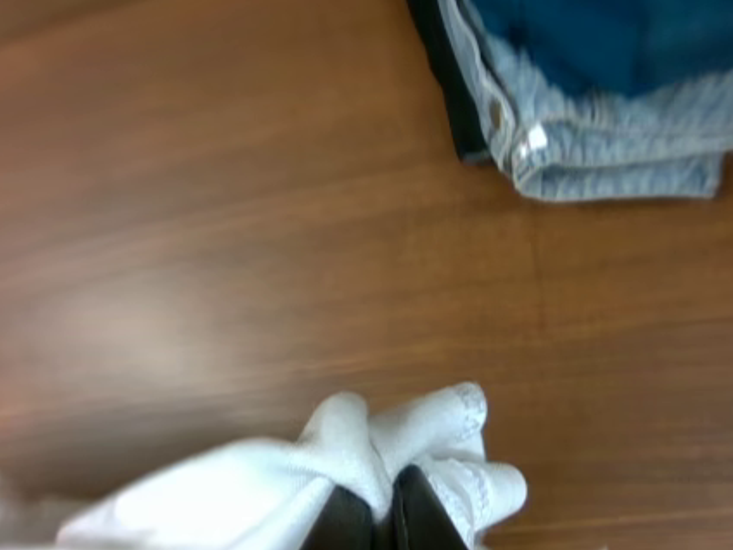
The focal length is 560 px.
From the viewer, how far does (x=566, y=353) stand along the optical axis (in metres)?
0.382

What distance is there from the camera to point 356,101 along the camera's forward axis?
1.520 ft

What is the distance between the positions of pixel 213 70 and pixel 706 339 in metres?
0.452

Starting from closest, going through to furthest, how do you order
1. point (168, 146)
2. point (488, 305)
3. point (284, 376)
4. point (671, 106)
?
point (671, 106) < point (488, 305) < point (284, 376) < point (168, 146)

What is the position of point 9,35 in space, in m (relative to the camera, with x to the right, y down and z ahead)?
(-0.362, -0.244, 0.585)

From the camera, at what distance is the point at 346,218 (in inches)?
17.57

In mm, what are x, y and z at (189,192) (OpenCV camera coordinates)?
(-152, -71, 492)

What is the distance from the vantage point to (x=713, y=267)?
36.6 cm

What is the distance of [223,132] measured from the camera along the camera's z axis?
0.494 metres

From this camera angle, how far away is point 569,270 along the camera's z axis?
1.285 ft

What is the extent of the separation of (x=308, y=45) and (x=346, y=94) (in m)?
0.061

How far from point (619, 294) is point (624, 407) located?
3.00 inches

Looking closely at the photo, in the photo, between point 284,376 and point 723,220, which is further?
point 284,376

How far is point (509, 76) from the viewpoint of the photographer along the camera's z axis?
13.81 inches

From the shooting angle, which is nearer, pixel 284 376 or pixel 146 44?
pixel 284 376

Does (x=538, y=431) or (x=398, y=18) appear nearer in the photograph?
(x=538, y=431)

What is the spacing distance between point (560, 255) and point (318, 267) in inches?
7.22

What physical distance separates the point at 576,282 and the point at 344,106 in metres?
0.233

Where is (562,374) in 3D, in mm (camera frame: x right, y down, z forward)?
(136, 69, 380)

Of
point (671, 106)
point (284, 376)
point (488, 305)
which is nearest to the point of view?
point (671, 106)

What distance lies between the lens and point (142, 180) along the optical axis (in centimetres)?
50.7

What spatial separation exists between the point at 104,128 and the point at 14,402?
25.7cm

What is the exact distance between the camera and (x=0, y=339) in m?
0.518
